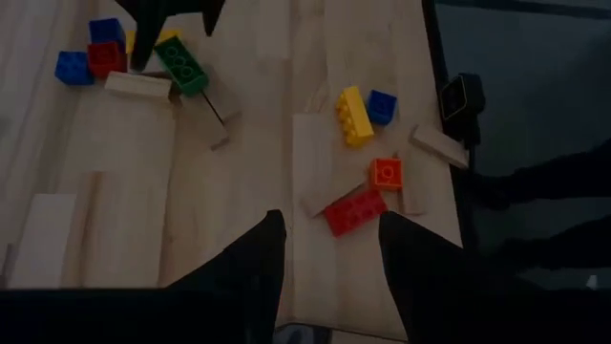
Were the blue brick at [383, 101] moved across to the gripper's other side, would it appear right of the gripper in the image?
No.
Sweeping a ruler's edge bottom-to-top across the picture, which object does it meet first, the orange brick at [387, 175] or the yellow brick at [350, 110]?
The orange brick.
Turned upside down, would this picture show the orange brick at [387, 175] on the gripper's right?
No.
